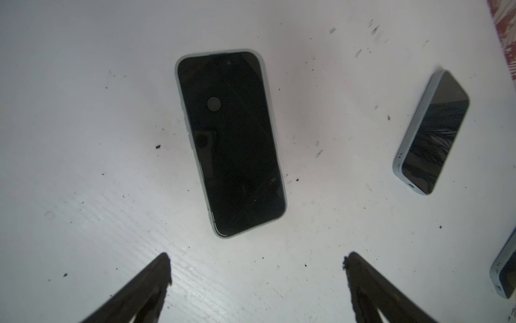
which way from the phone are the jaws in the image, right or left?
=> left
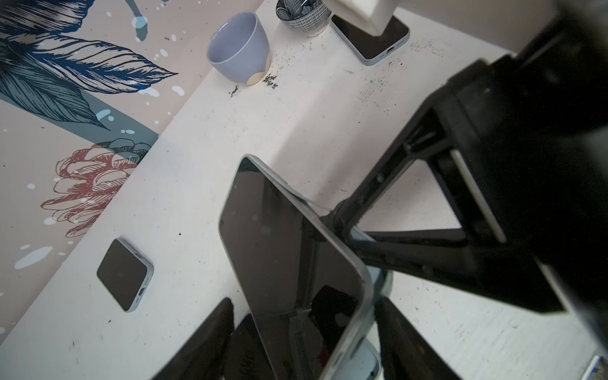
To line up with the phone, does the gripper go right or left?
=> left
